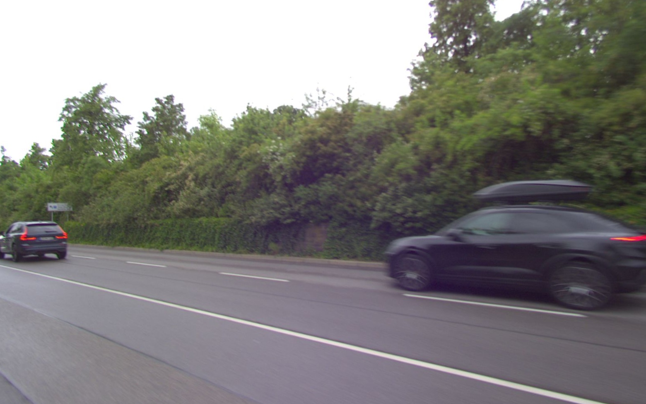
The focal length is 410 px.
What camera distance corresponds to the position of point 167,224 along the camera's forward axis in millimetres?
21385

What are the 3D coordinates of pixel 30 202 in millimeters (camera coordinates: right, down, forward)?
(-28694, 52, 39670)

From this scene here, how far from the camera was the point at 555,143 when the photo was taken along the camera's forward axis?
10440 millimetres

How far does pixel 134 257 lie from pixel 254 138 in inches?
309

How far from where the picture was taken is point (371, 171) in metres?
14.0

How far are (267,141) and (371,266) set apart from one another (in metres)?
10.0

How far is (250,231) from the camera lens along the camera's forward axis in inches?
667

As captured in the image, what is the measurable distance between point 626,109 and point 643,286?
18.6ft

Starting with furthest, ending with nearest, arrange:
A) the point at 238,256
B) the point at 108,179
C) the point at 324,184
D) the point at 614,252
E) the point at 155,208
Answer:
1. the point at 108,179
2. the point at 155,208
3. the point at 238,256
4. the point at 324,184
5. the point at 614,252

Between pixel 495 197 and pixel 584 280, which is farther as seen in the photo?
pixel 495 197

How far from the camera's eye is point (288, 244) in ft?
50.6

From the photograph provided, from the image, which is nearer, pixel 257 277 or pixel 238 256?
pixel 257 277

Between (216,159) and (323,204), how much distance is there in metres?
10.2

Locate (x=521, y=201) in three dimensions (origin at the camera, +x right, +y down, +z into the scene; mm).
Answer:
(5013, -13, 10599)

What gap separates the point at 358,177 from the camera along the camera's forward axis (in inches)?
545

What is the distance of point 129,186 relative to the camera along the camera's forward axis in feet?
85.5

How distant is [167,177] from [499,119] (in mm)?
16781

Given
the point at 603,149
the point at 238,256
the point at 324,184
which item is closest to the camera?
the point at 603,149

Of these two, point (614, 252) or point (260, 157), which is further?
point (260, 157)

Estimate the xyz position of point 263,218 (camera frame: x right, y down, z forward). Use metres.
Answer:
(-2.37, 0.63, 16.14)

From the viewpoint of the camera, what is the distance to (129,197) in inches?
1043

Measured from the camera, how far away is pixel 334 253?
13778 mm

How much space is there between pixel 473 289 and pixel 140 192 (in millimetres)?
23452
